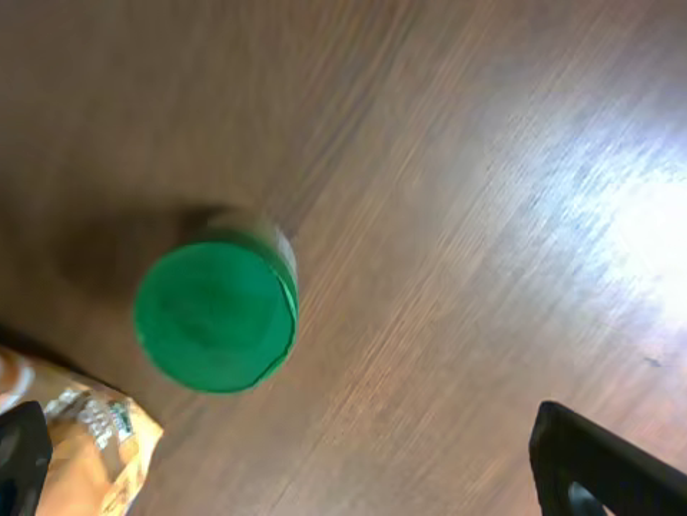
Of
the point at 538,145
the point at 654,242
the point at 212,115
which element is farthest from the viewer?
the point at 654,242

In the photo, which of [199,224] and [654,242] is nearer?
[199,224]

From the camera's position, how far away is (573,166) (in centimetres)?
27.0

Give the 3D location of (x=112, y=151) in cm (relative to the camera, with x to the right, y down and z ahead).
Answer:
(-12.6, -5.8, 24.0)

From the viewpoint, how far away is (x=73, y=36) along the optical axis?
0.735 ft

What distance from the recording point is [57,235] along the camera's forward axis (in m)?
0.248

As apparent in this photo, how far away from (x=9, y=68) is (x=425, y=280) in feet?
0.835

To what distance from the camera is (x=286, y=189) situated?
256 millimetres

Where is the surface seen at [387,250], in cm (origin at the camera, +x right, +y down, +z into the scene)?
(2.4, -0.5, 27.0)

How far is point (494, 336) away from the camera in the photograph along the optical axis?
29.1 centimetres

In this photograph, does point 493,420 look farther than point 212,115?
Yes

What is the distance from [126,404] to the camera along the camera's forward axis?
0.258 m

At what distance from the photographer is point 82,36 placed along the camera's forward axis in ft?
0.737

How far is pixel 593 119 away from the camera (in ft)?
0.869

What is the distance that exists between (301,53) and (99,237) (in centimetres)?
15.0

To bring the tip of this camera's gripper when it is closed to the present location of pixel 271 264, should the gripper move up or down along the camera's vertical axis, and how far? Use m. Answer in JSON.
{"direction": "up", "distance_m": 0.032}

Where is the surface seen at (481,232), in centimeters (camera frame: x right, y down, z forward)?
(7.8, -1.4, 27.4)

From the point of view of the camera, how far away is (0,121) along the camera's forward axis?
0.753 feet

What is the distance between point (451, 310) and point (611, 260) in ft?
0.317

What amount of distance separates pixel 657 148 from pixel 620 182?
26 millimetres

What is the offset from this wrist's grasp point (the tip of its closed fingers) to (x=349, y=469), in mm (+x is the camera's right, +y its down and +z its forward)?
(14, 103, 211)

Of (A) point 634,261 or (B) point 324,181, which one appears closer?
(B) point 324,181

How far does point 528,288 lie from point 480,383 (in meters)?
0.066

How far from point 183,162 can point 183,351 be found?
112mm

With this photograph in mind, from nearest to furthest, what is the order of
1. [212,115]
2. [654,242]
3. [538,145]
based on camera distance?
[212,115] < [538,145] < [654,242]

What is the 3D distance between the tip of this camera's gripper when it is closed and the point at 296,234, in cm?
17.6

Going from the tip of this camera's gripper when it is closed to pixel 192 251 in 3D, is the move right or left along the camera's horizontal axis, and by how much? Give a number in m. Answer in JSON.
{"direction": "left", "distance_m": 0.048}
